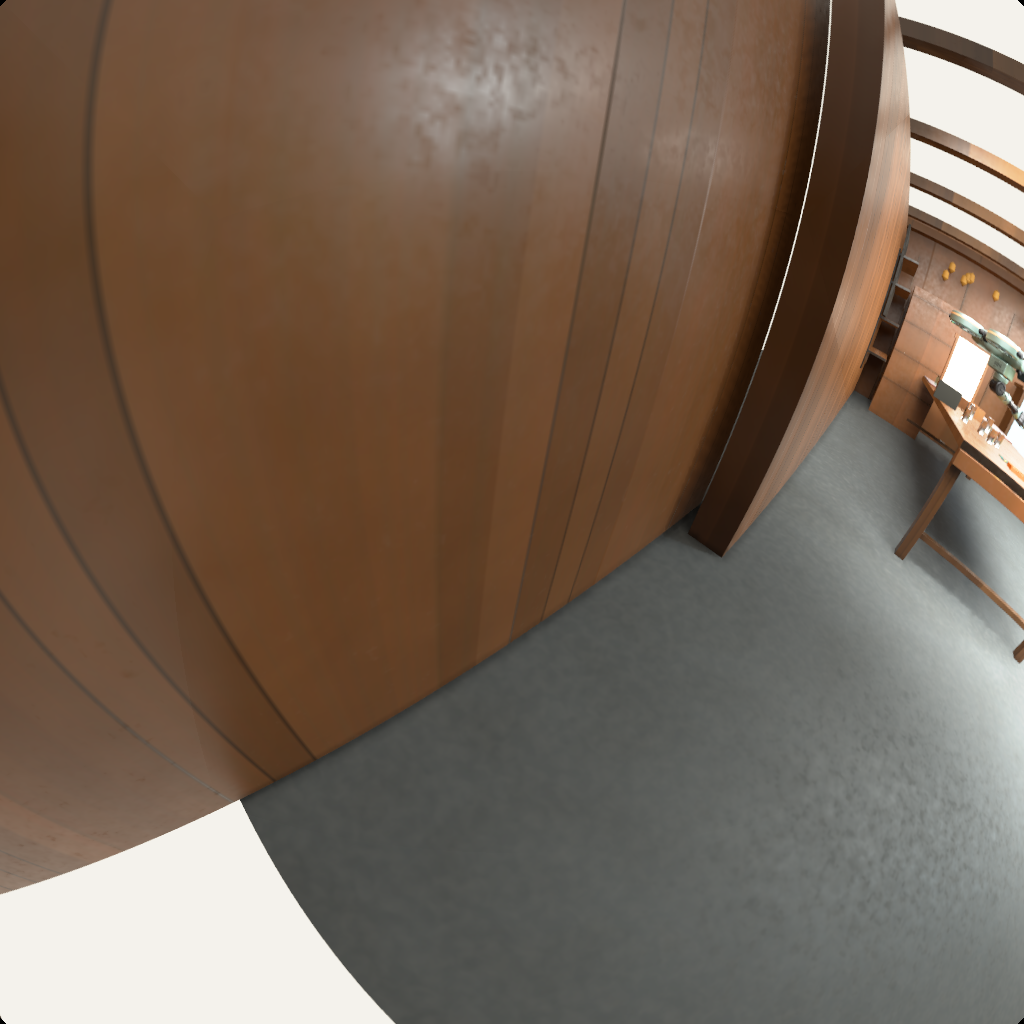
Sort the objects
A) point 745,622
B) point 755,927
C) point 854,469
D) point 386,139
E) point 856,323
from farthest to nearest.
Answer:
point 854,469, point 856,323, point 745,622, point 755,927, point 386,139

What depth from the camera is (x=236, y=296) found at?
352 millimetres

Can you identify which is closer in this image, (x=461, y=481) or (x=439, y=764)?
(x=461, y=481)

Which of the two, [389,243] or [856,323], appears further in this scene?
[856,323]

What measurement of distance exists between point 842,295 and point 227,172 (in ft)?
5.76

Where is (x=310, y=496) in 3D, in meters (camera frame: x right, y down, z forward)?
(-0.283, -0.022, 0.566)

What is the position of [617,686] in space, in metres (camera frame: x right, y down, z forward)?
(0.333, 0.551, 1.268)

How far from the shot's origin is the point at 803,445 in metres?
2.22

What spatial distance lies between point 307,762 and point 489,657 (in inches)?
25.20

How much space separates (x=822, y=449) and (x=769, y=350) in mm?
2434

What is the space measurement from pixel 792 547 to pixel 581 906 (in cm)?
191.9

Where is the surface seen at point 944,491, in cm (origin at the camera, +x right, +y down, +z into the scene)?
(254.4, -12.1, 164.4)

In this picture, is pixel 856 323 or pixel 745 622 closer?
pixel 745 622

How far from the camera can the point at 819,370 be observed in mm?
1380

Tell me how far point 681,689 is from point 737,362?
120.5 centimetres

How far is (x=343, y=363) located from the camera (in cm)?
49.2

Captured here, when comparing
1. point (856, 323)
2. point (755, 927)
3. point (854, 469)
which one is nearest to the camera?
point (755, 927)

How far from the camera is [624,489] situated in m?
1.30

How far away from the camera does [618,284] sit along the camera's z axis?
0.75 meters

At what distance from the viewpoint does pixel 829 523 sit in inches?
84.99

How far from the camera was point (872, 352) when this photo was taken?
3.92 m

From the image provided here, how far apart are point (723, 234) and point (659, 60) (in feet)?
1.79

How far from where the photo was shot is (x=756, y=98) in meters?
0.64
